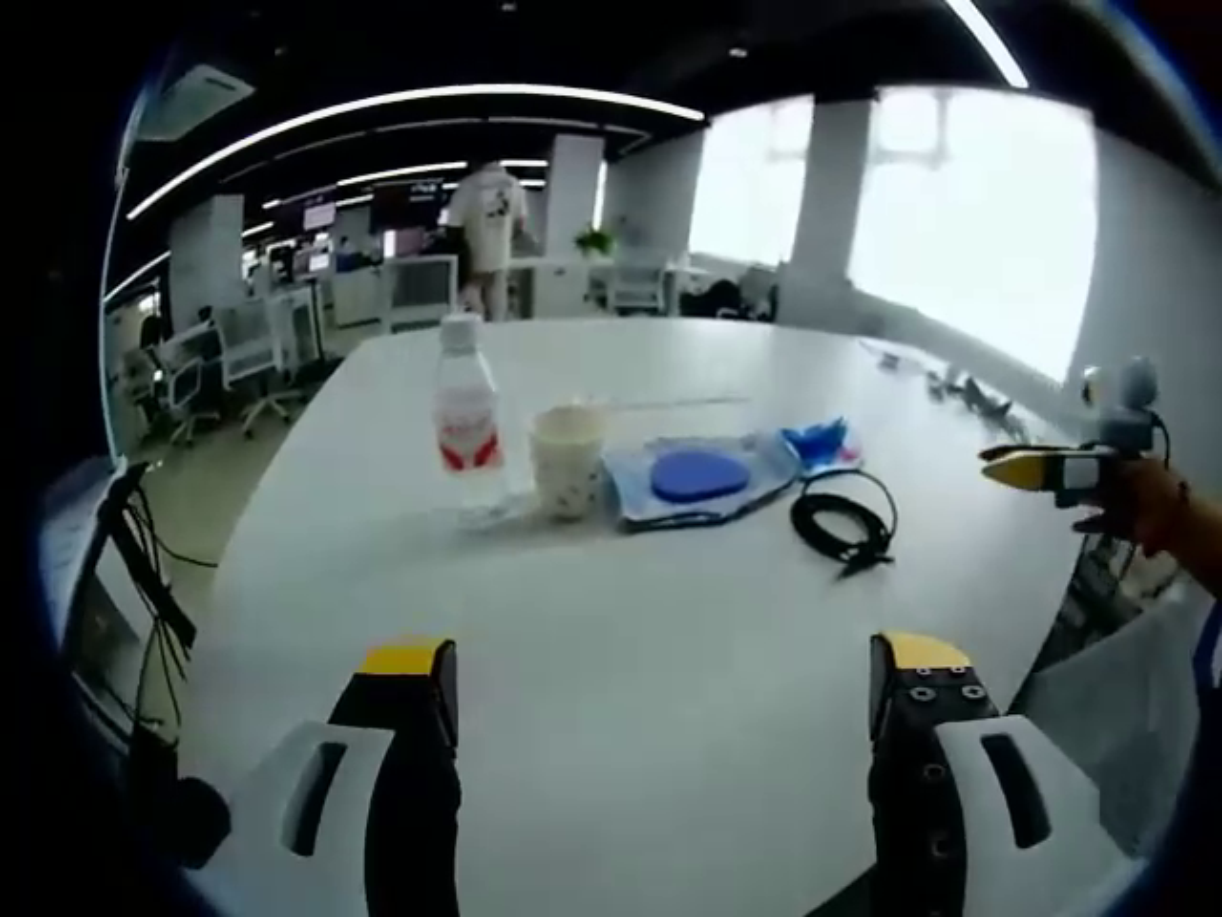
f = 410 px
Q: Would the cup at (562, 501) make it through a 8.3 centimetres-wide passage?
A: Yes
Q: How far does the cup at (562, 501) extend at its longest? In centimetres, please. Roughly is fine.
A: 10
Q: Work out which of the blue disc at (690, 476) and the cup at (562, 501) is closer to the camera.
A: cup
